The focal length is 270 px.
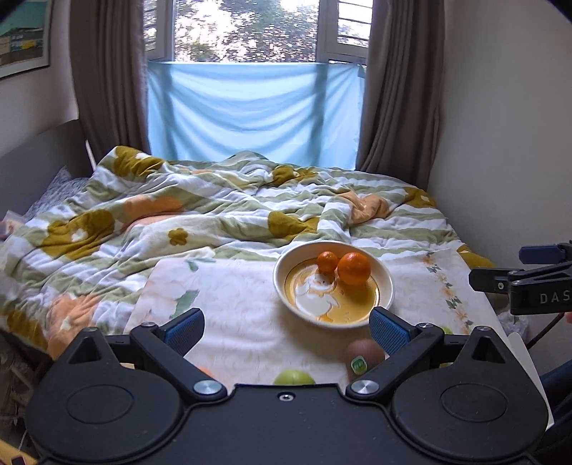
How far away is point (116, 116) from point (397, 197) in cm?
153.3

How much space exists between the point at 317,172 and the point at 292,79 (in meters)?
0.612

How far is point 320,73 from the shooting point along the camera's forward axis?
126.4 cm

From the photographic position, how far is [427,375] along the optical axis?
0.061 meters

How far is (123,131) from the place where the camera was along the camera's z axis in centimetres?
119.9

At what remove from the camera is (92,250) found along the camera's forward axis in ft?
2.474

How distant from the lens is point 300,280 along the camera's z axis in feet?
1.455

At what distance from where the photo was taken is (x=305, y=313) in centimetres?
39.0

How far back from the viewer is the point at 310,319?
347 millimetres

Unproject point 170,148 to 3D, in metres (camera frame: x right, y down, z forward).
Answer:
(-0.727, -0.638, 1.478)

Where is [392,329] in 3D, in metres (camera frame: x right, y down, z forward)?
(0.048, 0.036, 0.111)

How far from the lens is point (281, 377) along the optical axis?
0.893 feet

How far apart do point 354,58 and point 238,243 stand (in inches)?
49.72

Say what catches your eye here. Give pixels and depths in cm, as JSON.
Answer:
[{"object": "green apple", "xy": [293, 377], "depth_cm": 26.8}, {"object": "floral cloth", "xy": [243, 304], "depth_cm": 40.5}, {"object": "rumpled striped quilt", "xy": [214, 214], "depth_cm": 91.7}, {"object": "green sticker", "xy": [359, 366], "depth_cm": 29.2}, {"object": "small orange", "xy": [327, 262], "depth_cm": 44.8}]

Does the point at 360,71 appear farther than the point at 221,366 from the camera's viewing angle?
Yes

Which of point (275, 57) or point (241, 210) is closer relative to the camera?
point (241, 210)

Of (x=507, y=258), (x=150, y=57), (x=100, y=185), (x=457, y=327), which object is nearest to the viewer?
(x=457, y=327)

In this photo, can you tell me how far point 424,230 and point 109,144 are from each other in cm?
167.6
